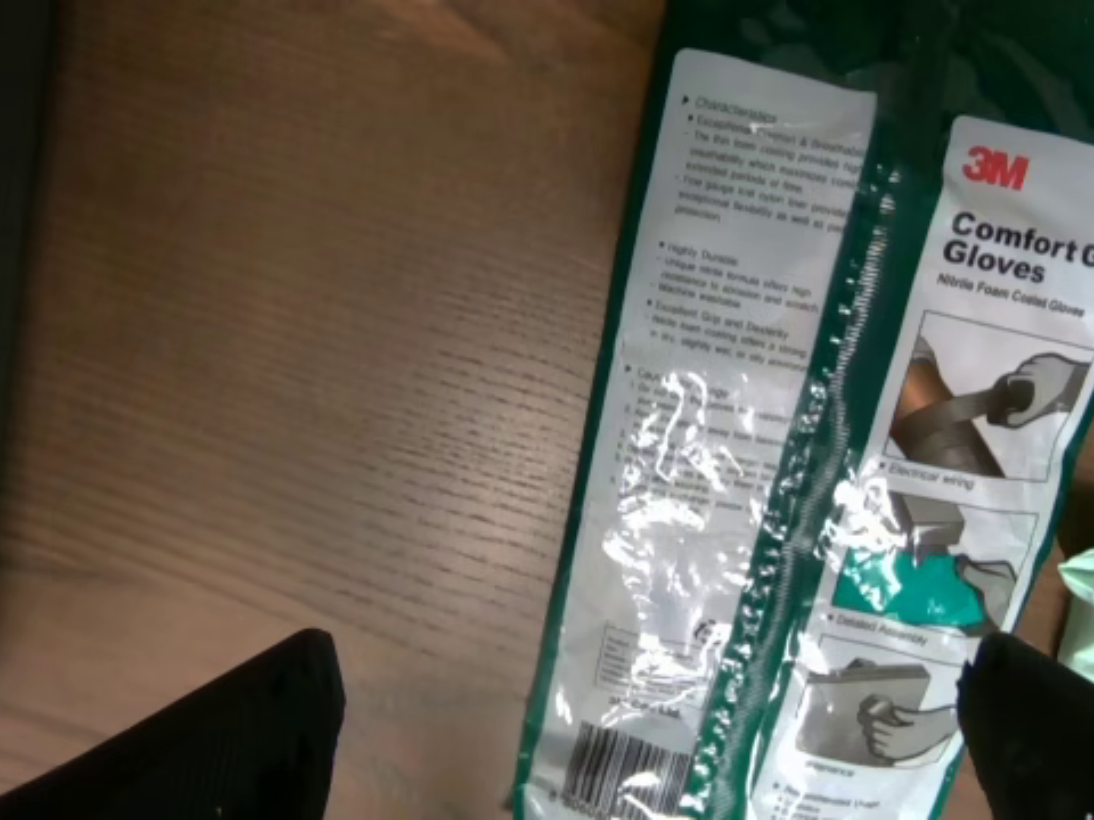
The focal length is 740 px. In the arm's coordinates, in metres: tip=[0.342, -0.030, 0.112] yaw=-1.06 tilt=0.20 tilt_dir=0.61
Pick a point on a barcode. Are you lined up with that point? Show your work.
Barcode: at (623, 775)
Where the gripper would land: (650, 435)
Offset right in the image: about -0.006 m
Offset up in the image: about -0.111 m
Image right, in the arm's axes = (cos(yaw), sin(yaw)) = (cos(-1.06), sin(-1.06)) = (0.489, -0.872)
Image up, in the arm's axes = (-sin(yaw), cos(yaw)) = (0.872, 0.489)
Move = offset right * image right + offset up * image up = -0.006 * (0.489, -0.872) + (-0.111) * (0.872, 0.489) = (-0.100, -0.049) m
Target = tip + move = (0.342, -0.030) + (-0.100, -0.049) = (0.242, -0.079) m
Distance to move = sqrt((-0.100)^2 + (-0.049)^2) = 0.111 m
Lined up (within 0.02 m)? 0.111 >= 0.02, so no
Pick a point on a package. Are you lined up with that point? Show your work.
Package: at (921, 160)
Where the gripper would land: (650, 435)
Offset right in the image: about 0.064 m
Offset up in the image: about 0.072 m
Image right, in the arm's axes = (cos(yaw), sin(yaw)) = (cos(-1.06), sin(-1.06)) = (0.489, -0.872)
Image up, in the arm's axes = (-sin(yaw), cos(yaw)) = (0.872, 0.489)
Move = offset right * image right + offset up * image up = 0.064 * (0.489, -0.872) + 0.072 * (0.872, 0.489) = (0.094, -0.021) m
Target = tip + move = (0.342, -0.030) + (0.094, -0.021) = (0.436, -0.051) m
Distance to move = sqrt(0.094^2 + (-0.021)^2) = 0.096 m
Lined up (within 0.02 m)? 0.096 >= 0.02, so no
